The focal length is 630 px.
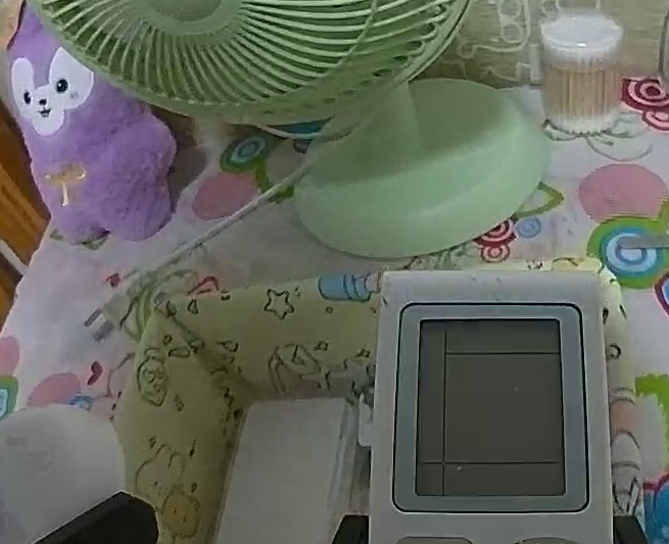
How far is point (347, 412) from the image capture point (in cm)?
26.5

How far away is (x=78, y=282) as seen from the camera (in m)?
0.48

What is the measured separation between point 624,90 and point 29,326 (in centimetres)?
50.1

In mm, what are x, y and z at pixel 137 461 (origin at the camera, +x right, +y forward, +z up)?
(-83, 241, -73)

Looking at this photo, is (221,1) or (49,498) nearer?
(49,498)

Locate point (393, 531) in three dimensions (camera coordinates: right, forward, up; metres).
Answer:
(0.009, 0.102, -0.045)

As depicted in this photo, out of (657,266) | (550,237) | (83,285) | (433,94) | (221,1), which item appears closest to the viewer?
(221,1)

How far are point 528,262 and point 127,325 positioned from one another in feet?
0.90

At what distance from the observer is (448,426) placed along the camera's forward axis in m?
0.11

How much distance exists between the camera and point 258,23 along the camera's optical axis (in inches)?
9.20

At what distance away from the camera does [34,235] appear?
0.58 m

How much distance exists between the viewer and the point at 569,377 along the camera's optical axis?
10.7 cm

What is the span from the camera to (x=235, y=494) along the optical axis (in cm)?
25.6

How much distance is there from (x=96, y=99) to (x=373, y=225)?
223mm

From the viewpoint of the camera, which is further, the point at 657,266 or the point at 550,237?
the point at 550,237

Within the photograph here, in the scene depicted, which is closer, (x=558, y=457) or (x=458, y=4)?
(x=558, y=457)

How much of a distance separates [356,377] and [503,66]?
308 mm

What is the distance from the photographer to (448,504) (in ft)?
0.33

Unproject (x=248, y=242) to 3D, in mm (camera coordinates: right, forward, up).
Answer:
(-60, 439, 21)

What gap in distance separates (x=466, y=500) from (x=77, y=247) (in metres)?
0.49

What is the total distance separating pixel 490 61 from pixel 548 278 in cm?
39.4

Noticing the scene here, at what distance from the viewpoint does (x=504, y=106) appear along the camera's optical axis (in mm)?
417

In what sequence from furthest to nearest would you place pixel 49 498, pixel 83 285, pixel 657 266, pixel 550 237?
pixel 83 285 → pixel 550 237 → pixel 657 266 → pixel 49 498
